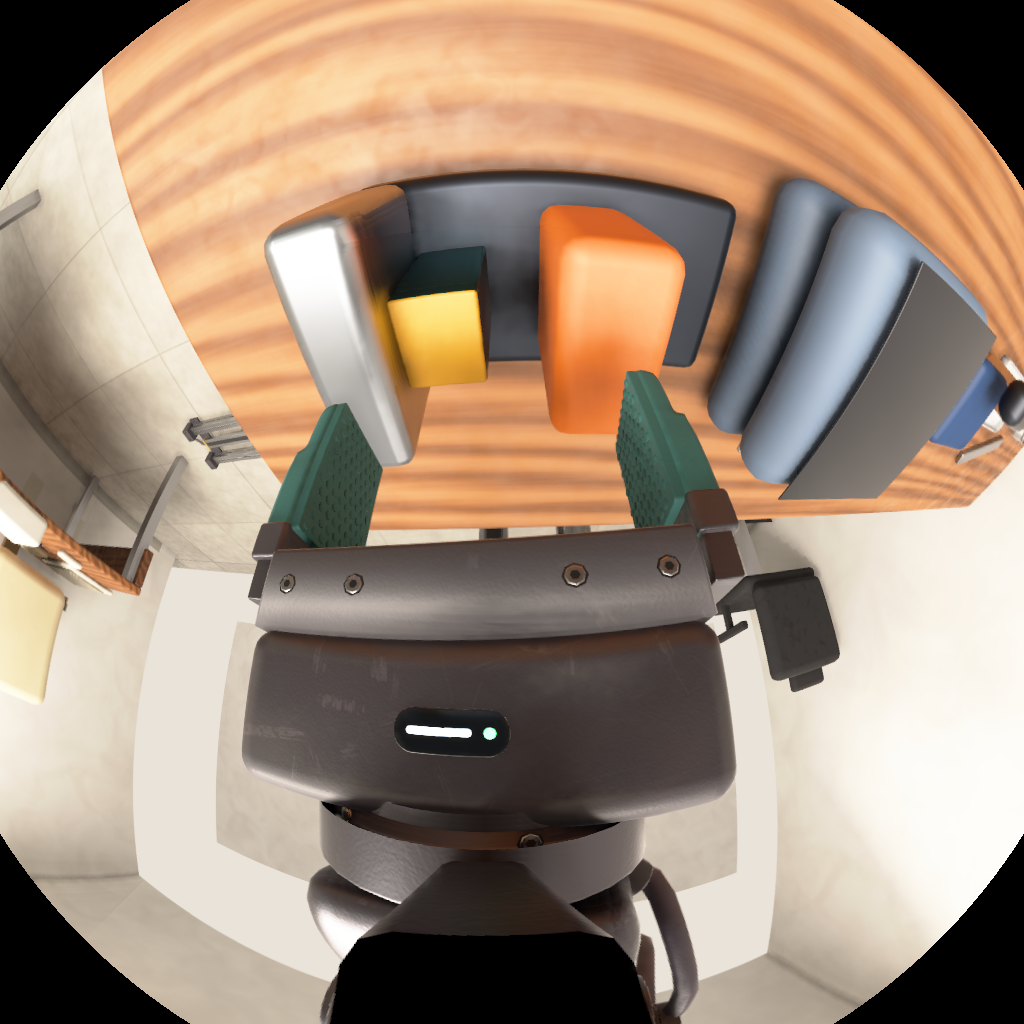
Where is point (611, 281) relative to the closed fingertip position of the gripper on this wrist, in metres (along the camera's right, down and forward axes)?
(0.044, -0.050, -0.019)

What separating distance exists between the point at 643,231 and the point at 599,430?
97 millimetres

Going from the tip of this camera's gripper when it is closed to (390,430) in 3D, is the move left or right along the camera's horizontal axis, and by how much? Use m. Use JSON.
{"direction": "left", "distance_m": 0.051}

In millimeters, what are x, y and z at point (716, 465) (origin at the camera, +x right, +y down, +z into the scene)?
(245, -56, 387)

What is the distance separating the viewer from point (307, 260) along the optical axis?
3.69 inches

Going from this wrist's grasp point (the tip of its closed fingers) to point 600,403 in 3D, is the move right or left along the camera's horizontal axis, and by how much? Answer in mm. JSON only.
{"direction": "right", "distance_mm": 49}

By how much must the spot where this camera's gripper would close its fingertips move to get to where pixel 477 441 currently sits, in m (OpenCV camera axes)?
(-0.026, -0.038, 0.230)

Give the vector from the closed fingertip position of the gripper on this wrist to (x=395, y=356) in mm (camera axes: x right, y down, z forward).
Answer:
(-45, -40, 26)

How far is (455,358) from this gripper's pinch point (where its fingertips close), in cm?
5.3

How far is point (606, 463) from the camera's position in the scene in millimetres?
387

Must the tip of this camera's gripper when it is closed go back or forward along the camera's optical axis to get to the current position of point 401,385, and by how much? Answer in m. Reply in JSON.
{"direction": "forward", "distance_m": 0.037}

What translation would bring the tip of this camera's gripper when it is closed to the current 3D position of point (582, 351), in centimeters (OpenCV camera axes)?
(3.7, -3.2, 0.7)

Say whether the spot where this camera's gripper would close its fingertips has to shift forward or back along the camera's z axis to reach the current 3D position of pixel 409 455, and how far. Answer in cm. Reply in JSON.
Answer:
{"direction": "forward", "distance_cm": 6.2}

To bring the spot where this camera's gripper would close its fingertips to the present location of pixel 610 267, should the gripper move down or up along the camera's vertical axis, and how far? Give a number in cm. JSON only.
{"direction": "up", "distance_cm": 5.3}

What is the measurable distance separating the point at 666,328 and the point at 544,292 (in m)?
0.07

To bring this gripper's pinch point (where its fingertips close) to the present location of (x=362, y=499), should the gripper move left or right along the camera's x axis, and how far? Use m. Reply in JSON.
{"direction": "left", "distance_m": 0.045}

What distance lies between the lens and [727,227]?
0.490 ft

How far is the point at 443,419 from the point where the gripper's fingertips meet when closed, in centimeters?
21.9

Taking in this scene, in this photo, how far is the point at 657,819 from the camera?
2.68 meters

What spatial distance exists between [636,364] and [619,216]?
0.269 ft
